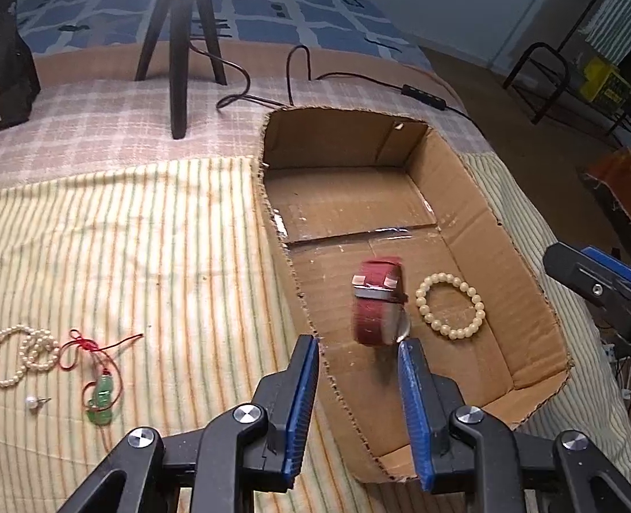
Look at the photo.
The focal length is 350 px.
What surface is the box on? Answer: A striped cloth
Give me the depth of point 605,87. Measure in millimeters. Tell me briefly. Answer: The camera's distance to point 605,87 comes out to 1337 millimetres.
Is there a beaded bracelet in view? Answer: Yes, there is a cream beaded bracelet in view.
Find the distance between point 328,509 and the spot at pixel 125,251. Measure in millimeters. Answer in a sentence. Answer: The 3D distance between point 328,509 and the spot at pixel 125,251 comes to 218 millimetres.
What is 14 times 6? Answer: 14 times 6 is 84.
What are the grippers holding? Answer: The grippers do not appear to be holding anything.
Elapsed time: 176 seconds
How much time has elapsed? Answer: The elapsed time is 176 seconds.
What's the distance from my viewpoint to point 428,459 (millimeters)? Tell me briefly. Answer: The camera is separated from point 428,459 by 64 millimetres.
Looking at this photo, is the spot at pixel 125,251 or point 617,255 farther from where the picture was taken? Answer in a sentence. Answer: Between the spot at pixel 125,251 and point 617,255, the greater distance from the camera belongs to point 617,255.
